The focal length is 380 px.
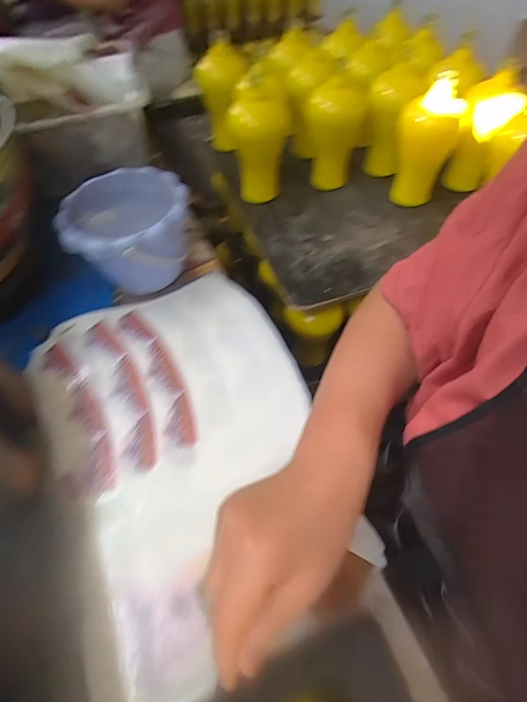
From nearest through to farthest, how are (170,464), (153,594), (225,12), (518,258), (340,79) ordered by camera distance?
(518,258) < (153,594) < (170,464) < (340,79) < (225,12)

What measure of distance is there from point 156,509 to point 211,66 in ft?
2.956

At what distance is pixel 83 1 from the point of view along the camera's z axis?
1271 millimetres

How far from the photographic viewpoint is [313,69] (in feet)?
2.459

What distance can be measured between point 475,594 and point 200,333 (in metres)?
0.376

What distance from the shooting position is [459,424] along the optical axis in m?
0.236

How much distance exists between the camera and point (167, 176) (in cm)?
50.1

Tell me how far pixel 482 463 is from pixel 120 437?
345 millimetres

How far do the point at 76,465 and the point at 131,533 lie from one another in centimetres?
9.7

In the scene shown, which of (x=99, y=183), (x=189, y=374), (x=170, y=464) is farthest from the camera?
(x=99, y=183)

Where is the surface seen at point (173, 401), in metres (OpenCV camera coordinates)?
(-0.103, 0.057, 0.438)

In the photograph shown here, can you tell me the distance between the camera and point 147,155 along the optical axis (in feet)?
2.302

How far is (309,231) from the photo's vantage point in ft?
2.359

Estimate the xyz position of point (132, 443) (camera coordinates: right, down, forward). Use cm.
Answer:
(-14.2, 10.1, 41.4)

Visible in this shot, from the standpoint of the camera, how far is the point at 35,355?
1.582 ft

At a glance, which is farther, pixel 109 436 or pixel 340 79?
pixel 340 79

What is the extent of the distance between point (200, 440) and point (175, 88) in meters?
1.877

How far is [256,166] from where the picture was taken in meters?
0.745

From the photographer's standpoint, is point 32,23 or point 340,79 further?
point 32,23

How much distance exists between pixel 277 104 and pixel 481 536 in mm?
722

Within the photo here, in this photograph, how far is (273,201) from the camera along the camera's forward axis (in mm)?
770

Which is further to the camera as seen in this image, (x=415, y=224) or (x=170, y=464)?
(x=415, y=224)

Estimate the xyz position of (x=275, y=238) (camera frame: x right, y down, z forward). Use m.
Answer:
(0.023, -0.211, 0.716)
